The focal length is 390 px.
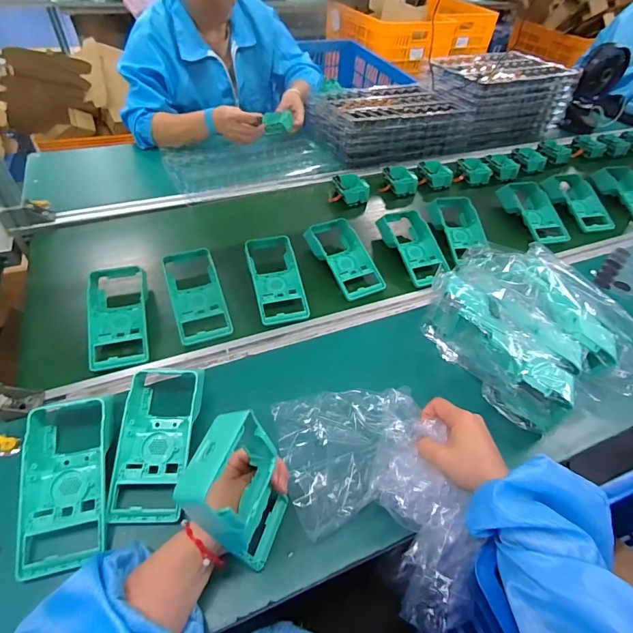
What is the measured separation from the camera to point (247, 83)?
1129 mm

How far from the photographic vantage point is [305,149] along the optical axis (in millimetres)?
1068

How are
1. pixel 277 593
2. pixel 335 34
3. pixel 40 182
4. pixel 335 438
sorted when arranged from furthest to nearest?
pixel 335 34, pixel 40 182, pixel 335 438, pixel 277 593

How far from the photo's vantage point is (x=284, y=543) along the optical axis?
420 mm

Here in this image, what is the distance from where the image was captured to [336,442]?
48.7 cm

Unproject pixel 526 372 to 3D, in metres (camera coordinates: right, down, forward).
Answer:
(0.268, 0.072, 0.493)

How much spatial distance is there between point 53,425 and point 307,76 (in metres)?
1.099

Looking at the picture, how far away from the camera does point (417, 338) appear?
2.055 ft

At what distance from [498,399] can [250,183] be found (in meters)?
0.679

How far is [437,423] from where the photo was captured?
1.413ft

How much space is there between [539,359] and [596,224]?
56.3 centimetres

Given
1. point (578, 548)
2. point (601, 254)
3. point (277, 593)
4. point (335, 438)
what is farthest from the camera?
point (601, 254)

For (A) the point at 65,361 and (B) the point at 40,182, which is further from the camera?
(B) the point at 40,182

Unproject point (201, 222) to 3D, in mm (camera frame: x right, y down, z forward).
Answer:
(-254, -208, 855)

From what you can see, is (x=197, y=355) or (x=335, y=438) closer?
(x=335, y=438)

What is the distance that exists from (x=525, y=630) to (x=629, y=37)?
1933mm

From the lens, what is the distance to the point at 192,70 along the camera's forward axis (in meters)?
0.984

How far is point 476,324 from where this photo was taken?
55.1cm

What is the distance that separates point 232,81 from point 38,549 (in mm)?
1098

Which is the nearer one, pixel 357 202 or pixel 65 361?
pixel 65 361

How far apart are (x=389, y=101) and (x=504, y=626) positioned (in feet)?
3.605

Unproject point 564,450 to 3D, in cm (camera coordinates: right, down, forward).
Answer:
(32.7, 17.7, 51.1)

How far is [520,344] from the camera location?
0.512 m
